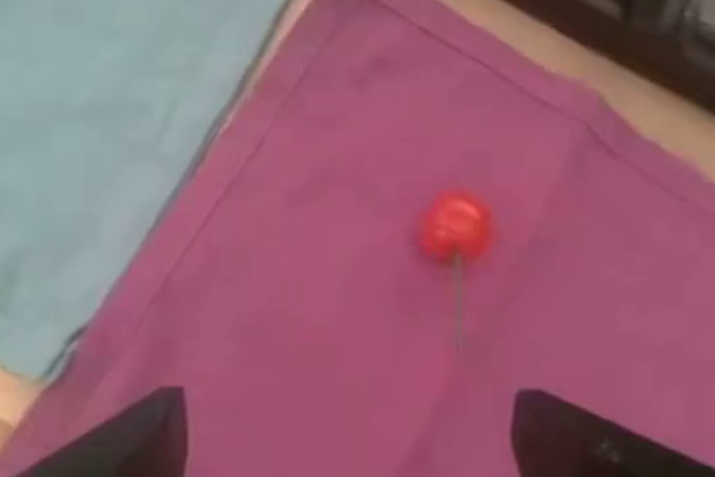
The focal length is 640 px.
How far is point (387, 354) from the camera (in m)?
0.229
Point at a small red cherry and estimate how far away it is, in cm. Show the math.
Location: (456, 222)
Edge pixels: (419, 228), (490, 228)
Size in pixels = 490 - 419 = 71 px
Actual size ≈ 2.5 cm
Depth = focal length · actual size / size in pixels = 640 · 2.5 / 71 = 22.5 cm
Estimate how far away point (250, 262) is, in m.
0.230
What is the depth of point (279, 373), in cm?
22.4
